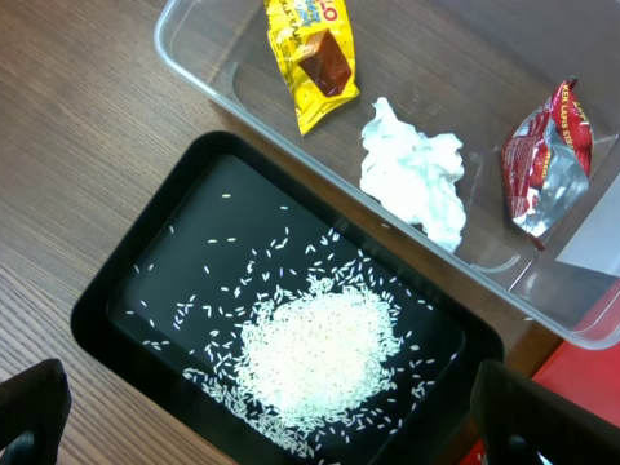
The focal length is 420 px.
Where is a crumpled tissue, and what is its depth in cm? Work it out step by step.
Location: (416, 168)
Opposite edges: (361, 133), (460, 199)
Apparent size = sqrt((460 - 361)^2 + (199 - 133)^2) = 119 px
True size ≈ 8.7 cm
Distance from the camera = focal length * true size / apparent size = 420 * 8.7 / 119 = 30.7 cm
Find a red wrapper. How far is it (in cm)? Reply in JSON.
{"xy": [544, 163], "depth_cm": 27.9}
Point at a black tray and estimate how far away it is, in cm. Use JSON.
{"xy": [119, 279], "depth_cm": 33.2}
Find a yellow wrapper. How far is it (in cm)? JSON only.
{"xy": [311, 52], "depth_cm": 28.1}
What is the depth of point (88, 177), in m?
0.334
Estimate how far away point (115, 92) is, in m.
0.332
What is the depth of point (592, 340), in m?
0.233
